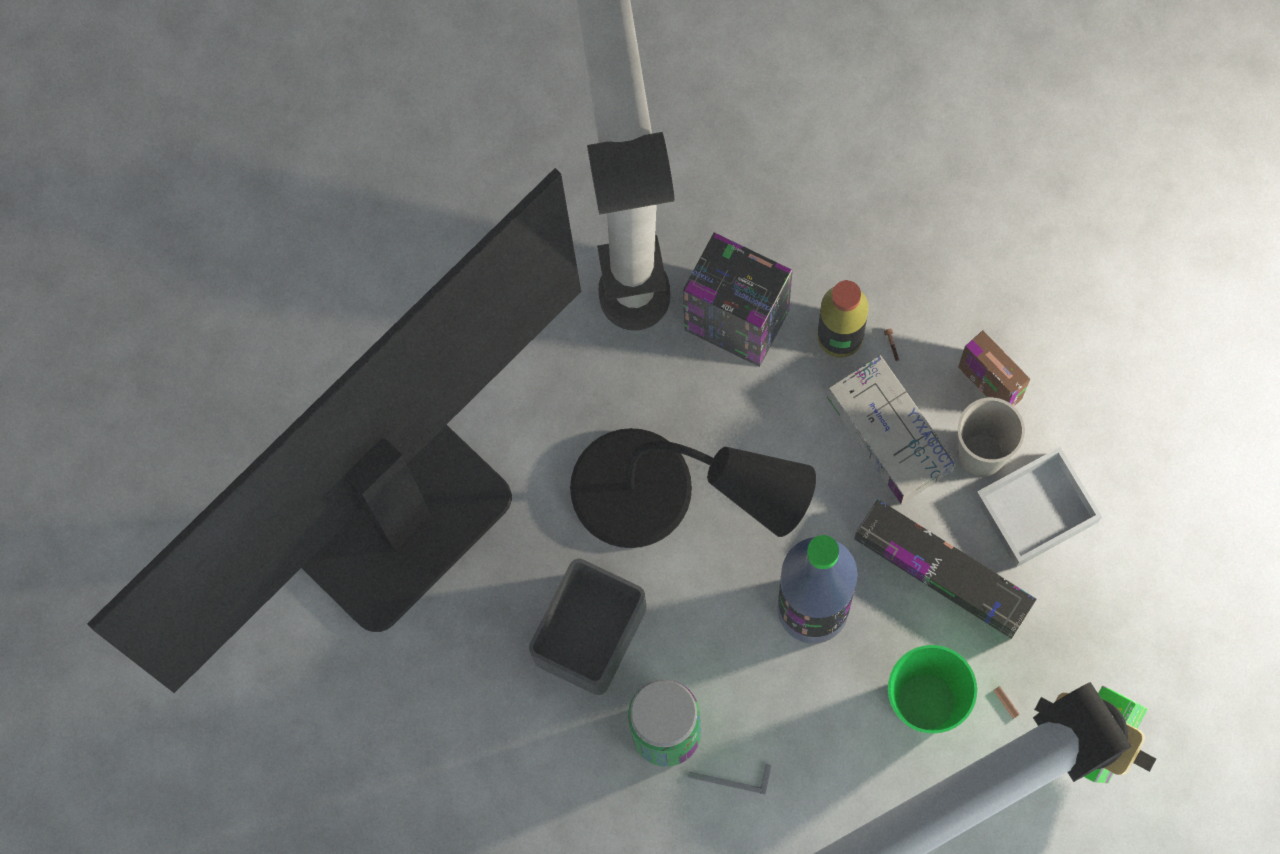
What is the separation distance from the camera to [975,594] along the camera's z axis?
281.8 centimetres

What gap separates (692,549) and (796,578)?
0.820 ft

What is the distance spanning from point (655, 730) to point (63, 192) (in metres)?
0.926

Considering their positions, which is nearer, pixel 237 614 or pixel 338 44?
pixel 237 614

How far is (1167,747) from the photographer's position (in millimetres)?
2809

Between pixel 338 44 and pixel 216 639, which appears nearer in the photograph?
pixel 216 639

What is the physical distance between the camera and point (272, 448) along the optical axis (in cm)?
239.9

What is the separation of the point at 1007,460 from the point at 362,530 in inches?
27.21

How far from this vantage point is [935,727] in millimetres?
2817

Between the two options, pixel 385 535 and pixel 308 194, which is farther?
pixel 308 194

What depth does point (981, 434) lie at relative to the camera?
9.494 feet

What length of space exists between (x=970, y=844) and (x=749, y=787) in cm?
23.7

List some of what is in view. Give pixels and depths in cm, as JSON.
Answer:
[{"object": "monitor", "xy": [363, 464], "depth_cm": 262.2}]

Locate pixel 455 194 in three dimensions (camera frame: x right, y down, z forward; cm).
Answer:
(-20.5, -25.9, 298.6)

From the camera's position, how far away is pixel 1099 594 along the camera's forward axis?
285.1cm

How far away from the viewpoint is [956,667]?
277.3cm

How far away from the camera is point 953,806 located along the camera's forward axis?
228.0 cm

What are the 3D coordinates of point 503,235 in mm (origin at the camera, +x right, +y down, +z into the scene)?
(-125, -175, 2458)
